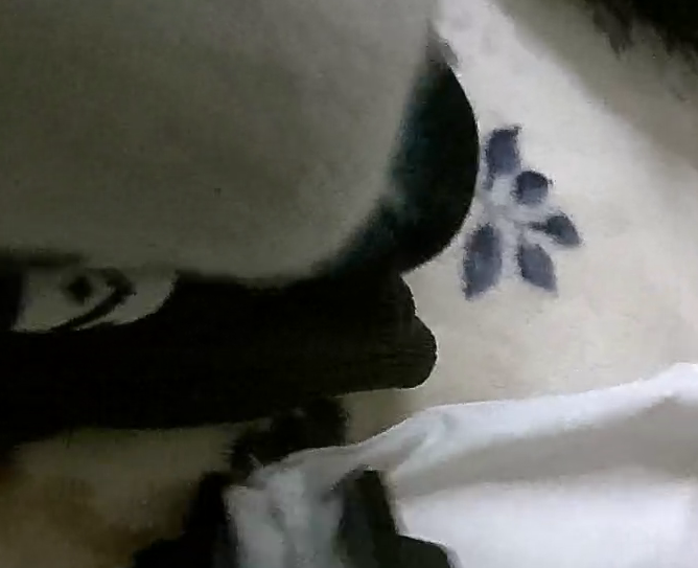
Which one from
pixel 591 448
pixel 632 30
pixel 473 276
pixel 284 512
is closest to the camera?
pixel 284 512

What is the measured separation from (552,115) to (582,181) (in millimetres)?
27

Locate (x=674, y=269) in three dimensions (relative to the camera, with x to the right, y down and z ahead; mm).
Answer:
(141, -8, 253)

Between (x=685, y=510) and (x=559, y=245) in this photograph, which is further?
(x=559, y=245)

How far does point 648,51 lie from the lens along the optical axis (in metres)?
0.29

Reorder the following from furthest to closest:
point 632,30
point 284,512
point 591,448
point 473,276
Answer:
point 632,30 → point 473,276 → point 591,448 → point 284,512

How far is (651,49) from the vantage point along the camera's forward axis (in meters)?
0.29

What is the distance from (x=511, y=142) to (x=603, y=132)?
6.3 centimetres

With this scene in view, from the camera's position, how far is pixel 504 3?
0.750ft

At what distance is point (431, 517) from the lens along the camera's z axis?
0.13m

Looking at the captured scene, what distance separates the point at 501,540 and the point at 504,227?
0.10 meters

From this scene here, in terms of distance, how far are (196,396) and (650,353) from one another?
18.7 cm

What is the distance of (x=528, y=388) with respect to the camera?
0.20 metres

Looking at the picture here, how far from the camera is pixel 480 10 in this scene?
220 millimetres

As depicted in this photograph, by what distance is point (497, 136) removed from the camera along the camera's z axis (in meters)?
0.21

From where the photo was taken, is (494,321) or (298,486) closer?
(298,486)

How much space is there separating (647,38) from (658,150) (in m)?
0.07

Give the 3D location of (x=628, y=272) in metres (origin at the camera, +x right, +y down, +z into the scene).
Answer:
(0.109, -0.006, 0.234)

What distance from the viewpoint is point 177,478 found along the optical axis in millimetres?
121

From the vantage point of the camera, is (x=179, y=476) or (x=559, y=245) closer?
(x=179, y=476)

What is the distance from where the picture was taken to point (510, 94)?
220 millimetres

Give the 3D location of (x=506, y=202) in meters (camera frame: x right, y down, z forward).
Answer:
(0.052, -0.027, 0.207)

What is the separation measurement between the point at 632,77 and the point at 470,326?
0.17 meters
